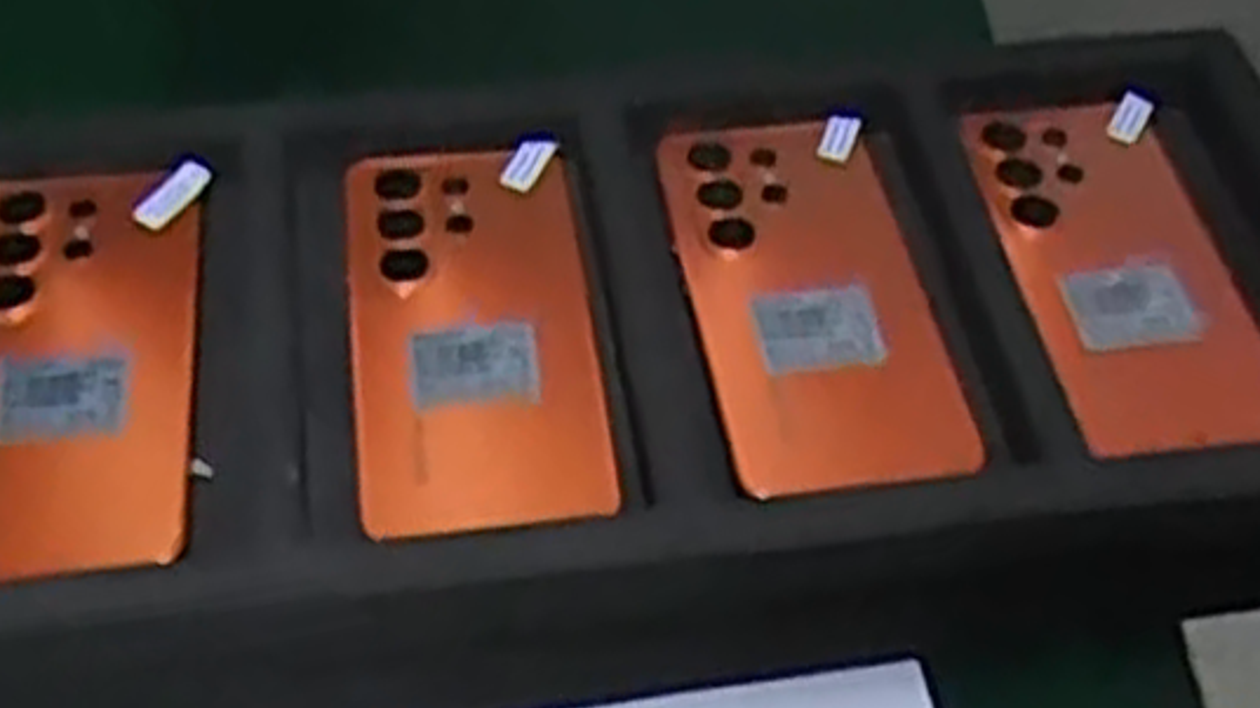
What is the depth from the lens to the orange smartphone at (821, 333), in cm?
55.0
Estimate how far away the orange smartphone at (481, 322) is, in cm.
53.5
